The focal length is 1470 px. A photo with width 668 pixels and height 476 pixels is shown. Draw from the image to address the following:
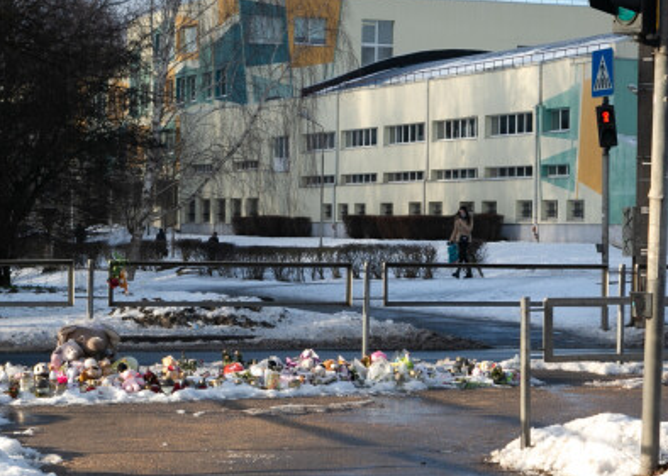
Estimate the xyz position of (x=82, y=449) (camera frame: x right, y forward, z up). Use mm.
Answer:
(-1733, 10065, -1459)

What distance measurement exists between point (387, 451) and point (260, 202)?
65.7 meters

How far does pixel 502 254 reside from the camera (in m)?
50.8

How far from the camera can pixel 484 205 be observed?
66204mm

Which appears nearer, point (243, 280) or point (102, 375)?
point (102, 375)

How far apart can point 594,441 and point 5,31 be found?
16.1 m

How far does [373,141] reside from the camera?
241 feet

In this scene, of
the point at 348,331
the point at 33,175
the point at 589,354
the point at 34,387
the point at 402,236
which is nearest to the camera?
the point at 589,354

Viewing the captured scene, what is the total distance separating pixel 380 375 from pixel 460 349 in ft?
22.4

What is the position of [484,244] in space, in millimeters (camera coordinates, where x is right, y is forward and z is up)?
(4907, 48118, -223)

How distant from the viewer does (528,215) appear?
63.6 metres

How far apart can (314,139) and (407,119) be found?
5.28 metres

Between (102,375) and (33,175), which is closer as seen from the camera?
(102,375)

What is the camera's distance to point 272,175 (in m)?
47.4

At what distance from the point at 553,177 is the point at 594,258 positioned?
11737 millimetres

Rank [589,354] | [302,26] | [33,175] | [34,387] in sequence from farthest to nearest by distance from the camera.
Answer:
[302,26], [33,175], [34,387], [589,354]

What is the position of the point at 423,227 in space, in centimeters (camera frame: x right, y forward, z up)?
(382, 6321, 44)

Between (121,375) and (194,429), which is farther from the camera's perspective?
(121,375)

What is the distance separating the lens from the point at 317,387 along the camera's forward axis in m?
13.7

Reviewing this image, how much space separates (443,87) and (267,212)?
12.8 m

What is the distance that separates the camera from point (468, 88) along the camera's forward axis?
66.6 meters

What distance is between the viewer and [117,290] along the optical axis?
30.7 m

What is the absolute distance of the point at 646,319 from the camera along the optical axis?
905 centimetres
